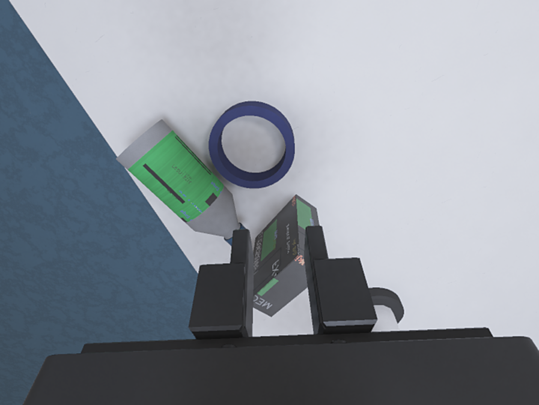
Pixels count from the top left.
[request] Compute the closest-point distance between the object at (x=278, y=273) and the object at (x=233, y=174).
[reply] 4 cm
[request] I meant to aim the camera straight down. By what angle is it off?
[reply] 32°
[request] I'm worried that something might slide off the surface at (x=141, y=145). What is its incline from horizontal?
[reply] 27°
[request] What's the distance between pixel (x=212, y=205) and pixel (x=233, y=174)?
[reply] 5 cm
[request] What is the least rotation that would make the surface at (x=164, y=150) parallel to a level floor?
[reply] 50°
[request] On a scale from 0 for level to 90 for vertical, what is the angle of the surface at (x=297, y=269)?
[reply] 0°
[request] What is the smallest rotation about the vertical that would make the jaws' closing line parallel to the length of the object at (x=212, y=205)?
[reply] 56°
